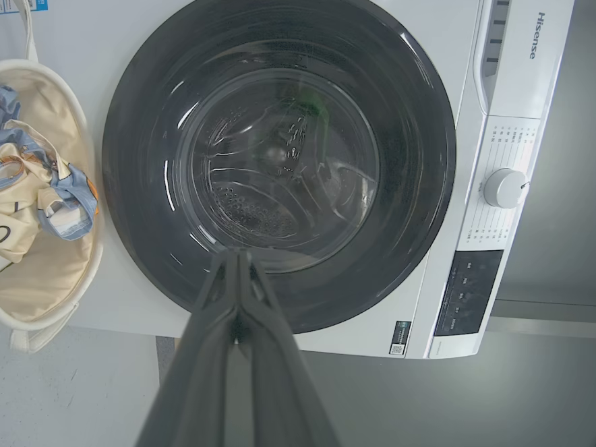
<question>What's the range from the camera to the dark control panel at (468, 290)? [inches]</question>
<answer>Approximately 21.6 in.</answer>
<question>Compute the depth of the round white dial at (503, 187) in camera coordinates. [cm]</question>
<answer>Approximately 48.8 cm.</answer>
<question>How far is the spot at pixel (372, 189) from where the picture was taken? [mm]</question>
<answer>Approximately 501 mm.</answer>
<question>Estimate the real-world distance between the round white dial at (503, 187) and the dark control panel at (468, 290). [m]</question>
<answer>Approximately 0.165 m.</answer>
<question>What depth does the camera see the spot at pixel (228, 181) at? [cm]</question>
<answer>Approximately 51.7 cm.</answer>
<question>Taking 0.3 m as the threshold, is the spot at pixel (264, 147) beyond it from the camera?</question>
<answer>Yep.</answer>
